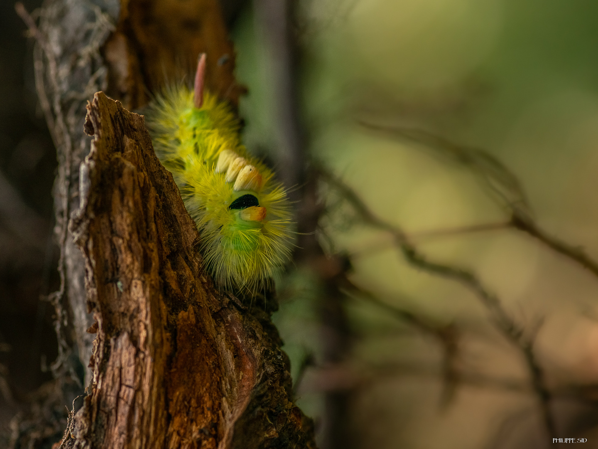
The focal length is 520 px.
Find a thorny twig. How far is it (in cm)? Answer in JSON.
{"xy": [464, 280], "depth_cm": 9.4}
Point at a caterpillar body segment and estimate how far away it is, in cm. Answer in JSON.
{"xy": [223, 189], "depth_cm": 7.1}
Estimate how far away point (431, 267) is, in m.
0.095
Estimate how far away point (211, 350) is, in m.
0.062
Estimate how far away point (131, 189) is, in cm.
5.6
